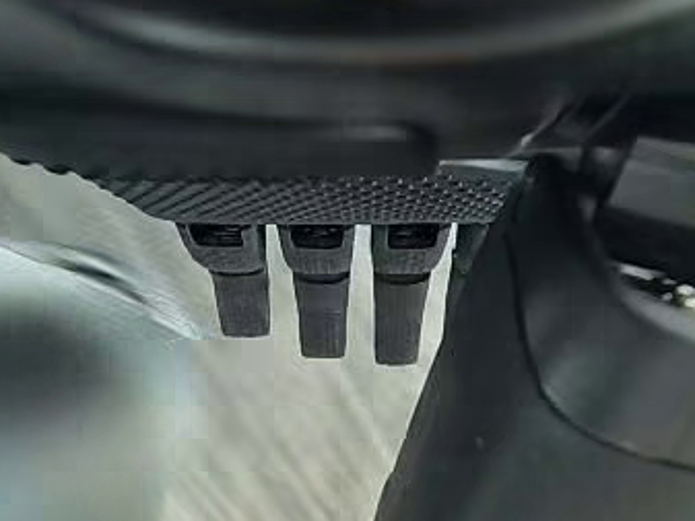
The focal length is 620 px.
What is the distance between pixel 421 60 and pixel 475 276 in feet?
0.086

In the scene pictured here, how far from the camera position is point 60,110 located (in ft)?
0.194

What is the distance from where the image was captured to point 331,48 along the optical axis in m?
0.050

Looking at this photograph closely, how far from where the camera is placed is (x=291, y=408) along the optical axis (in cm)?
67.7

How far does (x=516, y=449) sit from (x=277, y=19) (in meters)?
0.045

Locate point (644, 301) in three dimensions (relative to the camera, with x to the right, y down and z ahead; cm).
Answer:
(2.6, 0.4, 5.3)

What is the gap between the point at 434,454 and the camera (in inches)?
2.83

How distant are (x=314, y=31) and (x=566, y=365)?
36 millimetres

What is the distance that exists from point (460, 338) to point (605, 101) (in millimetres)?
28

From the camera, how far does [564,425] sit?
0.058 meters

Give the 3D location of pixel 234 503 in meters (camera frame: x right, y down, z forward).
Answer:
(-0.126, 0.270, 0.673)

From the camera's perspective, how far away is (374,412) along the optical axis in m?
0.712

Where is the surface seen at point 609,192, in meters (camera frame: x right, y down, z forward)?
(0.023, -0.006, 0.056)

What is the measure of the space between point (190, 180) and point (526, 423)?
4.4cm

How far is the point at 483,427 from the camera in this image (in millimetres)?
64

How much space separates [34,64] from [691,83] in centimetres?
5.3

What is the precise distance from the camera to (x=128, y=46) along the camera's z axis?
5.1 cm

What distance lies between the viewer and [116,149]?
2.49 inches
